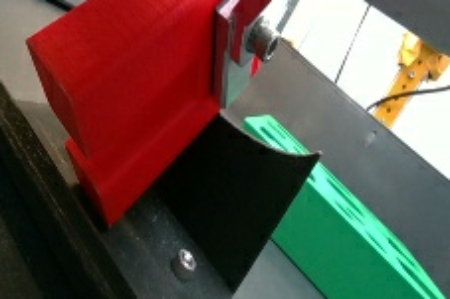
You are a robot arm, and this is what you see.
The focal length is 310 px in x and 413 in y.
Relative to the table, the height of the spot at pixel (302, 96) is 3.9 inches.
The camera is 3.2 inches above the table.
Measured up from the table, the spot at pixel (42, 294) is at 0.0 inches.
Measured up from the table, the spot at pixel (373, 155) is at 4.1 inches.
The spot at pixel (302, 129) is 2.4 inches above the table.
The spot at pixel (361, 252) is 1.6 inches above the table.
